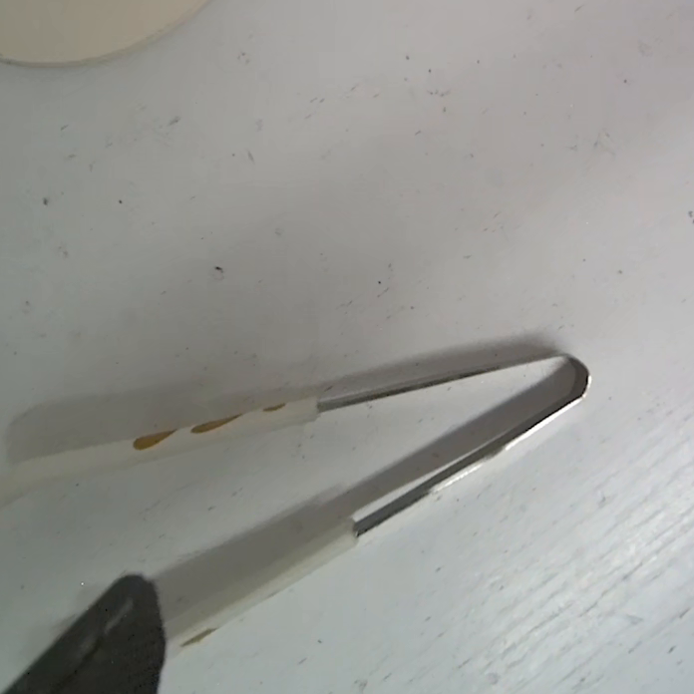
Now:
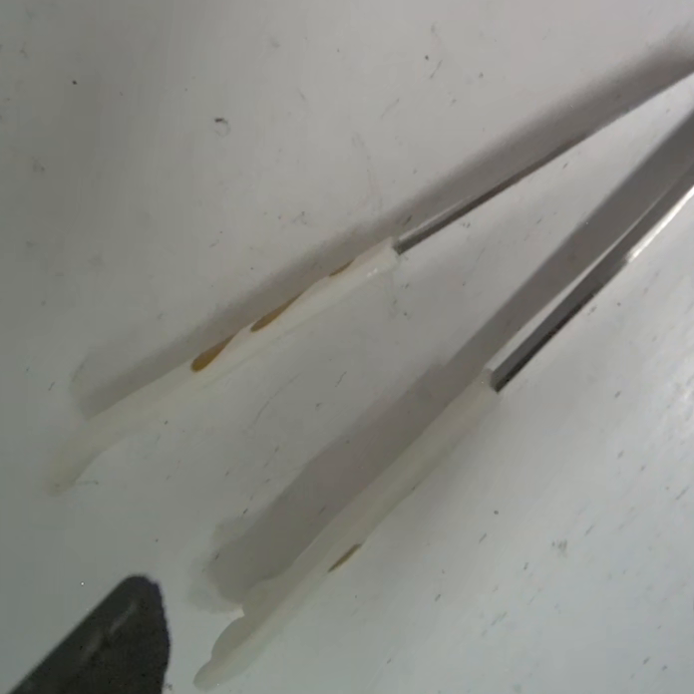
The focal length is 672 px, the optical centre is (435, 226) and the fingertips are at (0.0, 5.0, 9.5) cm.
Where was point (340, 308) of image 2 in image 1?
[260, 437]
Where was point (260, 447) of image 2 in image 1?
[151, 529]
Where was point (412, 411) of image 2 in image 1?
[284, 535]
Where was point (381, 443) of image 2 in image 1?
[251, 554]
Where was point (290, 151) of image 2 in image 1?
[262, 308]
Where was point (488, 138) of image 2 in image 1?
[404, 352]
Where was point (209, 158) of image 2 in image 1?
[200, 291]
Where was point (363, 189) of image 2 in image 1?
[304, 355]
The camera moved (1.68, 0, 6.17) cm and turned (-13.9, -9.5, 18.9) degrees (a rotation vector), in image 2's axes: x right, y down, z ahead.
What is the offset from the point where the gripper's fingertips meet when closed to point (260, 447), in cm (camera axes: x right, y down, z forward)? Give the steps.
Same point in image 1: (151, 529)
Lens distortion: small, but non-square pixels can throw off triangulation
Depth ≈ 17.0 cm
Right of the camera ≈ -4.4 cm
Down from the camera ≈ 5.2 cm
From the fingertips = (right, down, depth) - fingertips = (-4.4, 5.2, 17.0) - (0.0, 5.0, 9.5) = (-4.4, 0.2, 7.5) cm
Between the fingers? no
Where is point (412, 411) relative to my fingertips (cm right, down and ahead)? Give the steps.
Same point in image 1: (284, 535)
Lens distortion: small, but non-square pixels can throw off triangulation
Depth ≈ 16.3 cm
Right of the camera ≈ -0.6 cm
Down from the camera ≈ 4.2 cm
From the fingertips = (right, down, depth) - fingertips = (-0.6, 4.2, 16.3) - (0.0, 5.0, 9.5) = (-0.6, -0.8, 6.8) cm
Between the fingers? no
